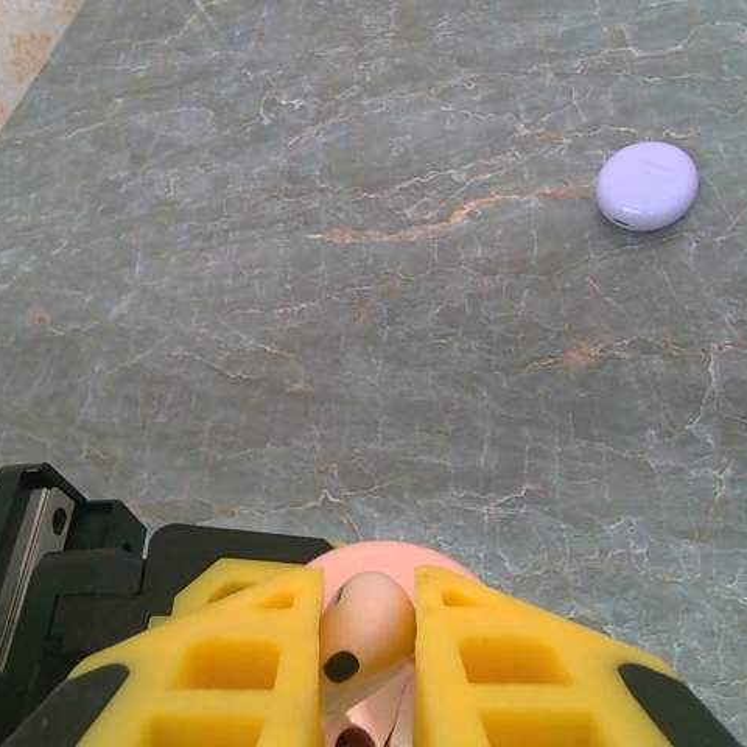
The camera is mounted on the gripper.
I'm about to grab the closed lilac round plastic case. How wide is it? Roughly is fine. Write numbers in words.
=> Five centimetres
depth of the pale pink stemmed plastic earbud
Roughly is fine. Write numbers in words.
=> Eight centimetres
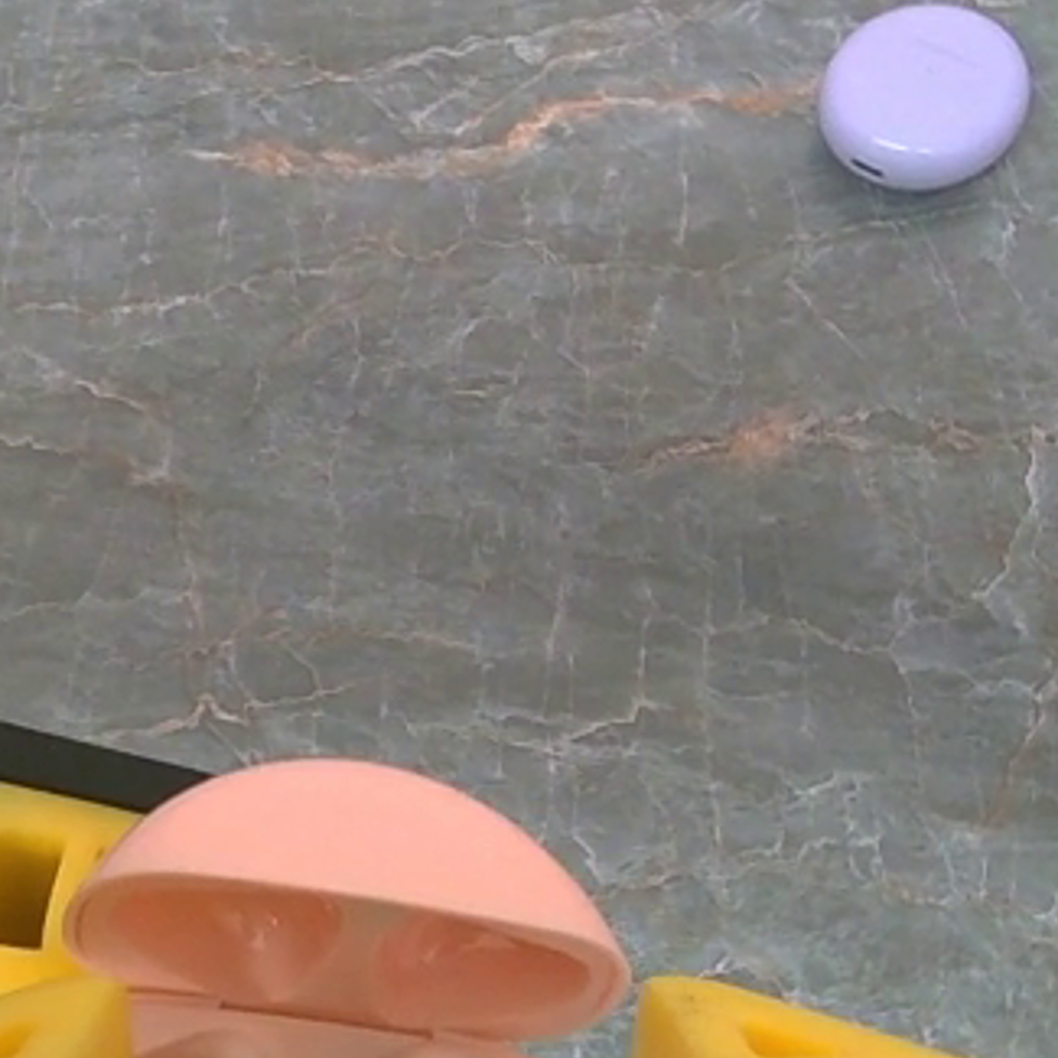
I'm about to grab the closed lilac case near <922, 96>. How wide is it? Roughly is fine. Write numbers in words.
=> Five centimetres
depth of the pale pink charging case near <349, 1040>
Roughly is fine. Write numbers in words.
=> Eleven centimetres
